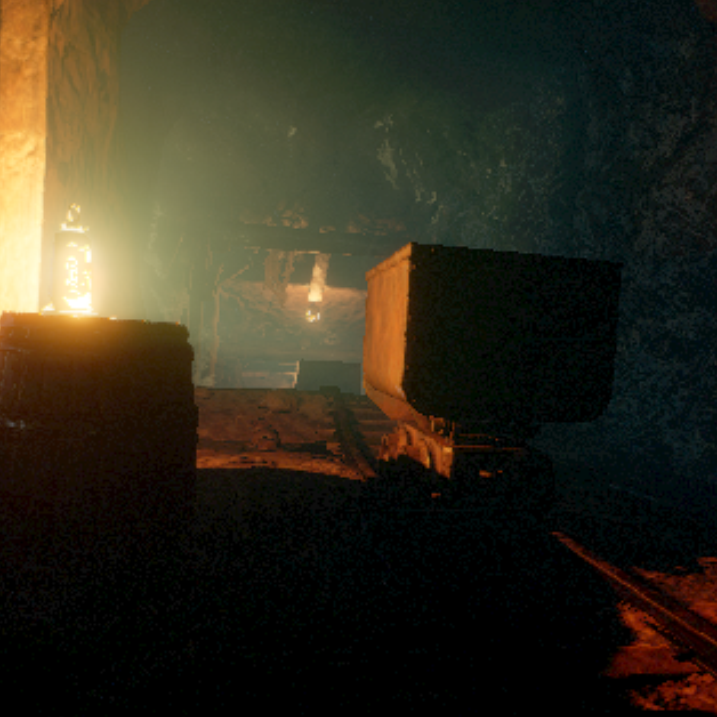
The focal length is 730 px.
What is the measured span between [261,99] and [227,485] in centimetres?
715

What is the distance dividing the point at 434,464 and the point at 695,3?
4273mm

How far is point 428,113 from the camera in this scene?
34.6 feet

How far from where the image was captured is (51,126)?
229 inches

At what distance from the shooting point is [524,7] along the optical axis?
7.53 meters

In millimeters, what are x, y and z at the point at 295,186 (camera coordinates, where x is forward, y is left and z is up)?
(12523, 1003, 2856)

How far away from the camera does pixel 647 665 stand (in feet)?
7.27

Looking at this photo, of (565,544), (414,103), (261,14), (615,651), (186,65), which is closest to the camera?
(615,651)

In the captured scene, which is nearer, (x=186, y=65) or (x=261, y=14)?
(x=261, y=14)

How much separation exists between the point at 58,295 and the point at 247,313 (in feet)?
49.1

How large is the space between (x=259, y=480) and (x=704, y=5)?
15.3ft

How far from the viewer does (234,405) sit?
7.29 meters

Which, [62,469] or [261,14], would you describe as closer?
[62,469]

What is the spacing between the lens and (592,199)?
26.2 feet

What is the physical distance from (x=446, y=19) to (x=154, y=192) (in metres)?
4.55

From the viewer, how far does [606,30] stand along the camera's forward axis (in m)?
7.10

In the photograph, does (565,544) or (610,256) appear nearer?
(565,544)

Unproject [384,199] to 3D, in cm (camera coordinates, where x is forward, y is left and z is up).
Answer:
(1279, -50, 272)

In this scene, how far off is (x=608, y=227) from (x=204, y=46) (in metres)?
5.40

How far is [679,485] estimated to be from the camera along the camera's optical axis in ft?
19.6

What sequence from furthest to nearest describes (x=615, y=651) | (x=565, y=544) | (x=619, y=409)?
(x=619, y=409) > (x=565, y=544) > (x=615, y=651)

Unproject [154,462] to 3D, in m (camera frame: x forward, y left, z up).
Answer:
(2.51, 0.68, -0.36)

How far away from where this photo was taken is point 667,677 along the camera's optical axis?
216 centimetres
